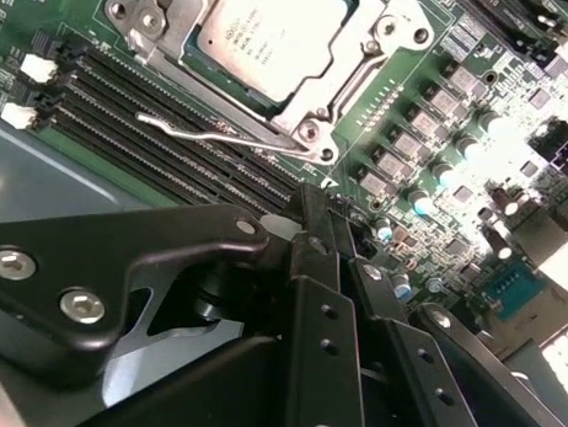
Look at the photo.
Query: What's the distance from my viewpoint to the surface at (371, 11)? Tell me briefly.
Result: 6.7 in, roughly.
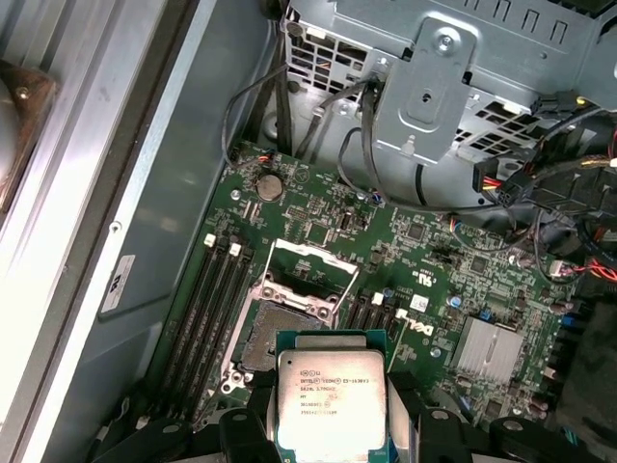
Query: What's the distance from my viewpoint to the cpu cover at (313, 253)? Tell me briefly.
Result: 12.1 in, roughly.
